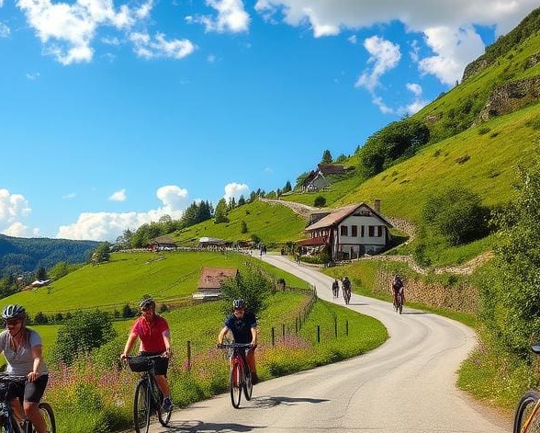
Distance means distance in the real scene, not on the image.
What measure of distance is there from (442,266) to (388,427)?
40.2m

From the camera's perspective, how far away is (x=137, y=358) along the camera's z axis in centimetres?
940

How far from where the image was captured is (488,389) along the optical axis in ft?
45.4

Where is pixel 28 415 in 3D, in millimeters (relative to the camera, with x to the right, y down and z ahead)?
(-2928, 2418, 6933)

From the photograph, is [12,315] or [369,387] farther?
[369,387]

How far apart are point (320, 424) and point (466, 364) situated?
9.12 meters

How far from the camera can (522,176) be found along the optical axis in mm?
14102

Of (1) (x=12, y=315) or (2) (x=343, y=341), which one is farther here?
(2) (x=343, y=341)

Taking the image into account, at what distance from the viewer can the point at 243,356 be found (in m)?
12.5

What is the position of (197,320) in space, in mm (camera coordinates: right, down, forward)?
(-6779, 9730, 54996)

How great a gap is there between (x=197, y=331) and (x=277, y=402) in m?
34.3

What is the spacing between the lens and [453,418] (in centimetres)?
1123

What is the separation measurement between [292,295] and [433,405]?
126ft

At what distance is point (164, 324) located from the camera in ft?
33.2

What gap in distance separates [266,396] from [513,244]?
20.7ft

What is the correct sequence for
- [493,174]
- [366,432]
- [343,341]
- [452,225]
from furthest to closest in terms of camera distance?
[493,174]
[452,225]
[343,341]
[366,432]

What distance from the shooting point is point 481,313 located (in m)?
16.6

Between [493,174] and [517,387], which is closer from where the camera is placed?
[517,387]

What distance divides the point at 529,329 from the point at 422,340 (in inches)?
619

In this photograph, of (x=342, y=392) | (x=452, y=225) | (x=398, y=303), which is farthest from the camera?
(x=452, y=225)

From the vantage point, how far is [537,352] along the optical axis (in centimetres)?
677

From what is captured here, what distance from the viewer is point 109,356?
28.4 metres

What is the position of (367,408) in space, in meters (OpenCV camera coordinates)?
(1.94, 3.86, 12.11)
